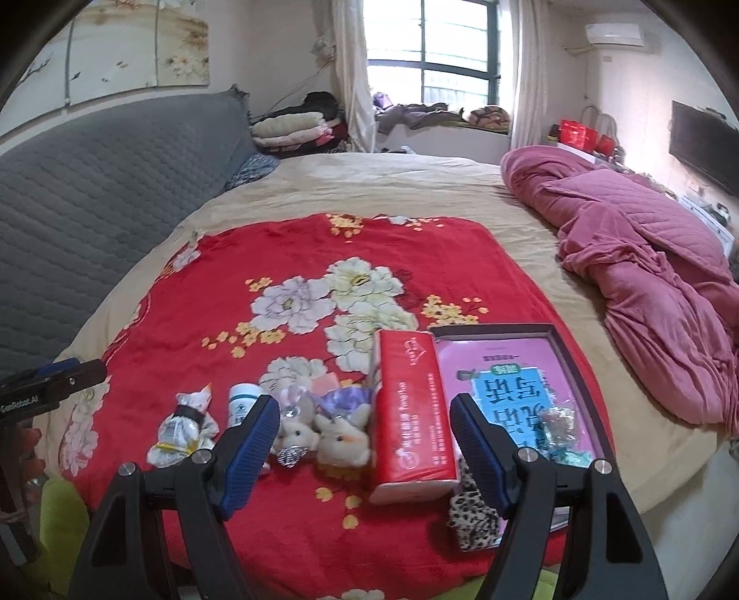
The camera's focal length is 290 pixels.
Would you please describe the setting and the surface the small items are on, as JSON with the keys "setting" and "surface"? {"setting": "bedroom", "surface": "bed covered with a red floral cloth"}
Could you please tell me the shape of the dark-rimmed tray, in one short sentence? The tray is rectangular.
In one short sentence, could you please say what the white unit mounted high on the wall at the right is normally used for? It is an air conditioner, normally used to cool or heat the room.
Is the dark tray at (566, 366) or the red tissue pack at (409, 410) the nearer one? the red tissue pack
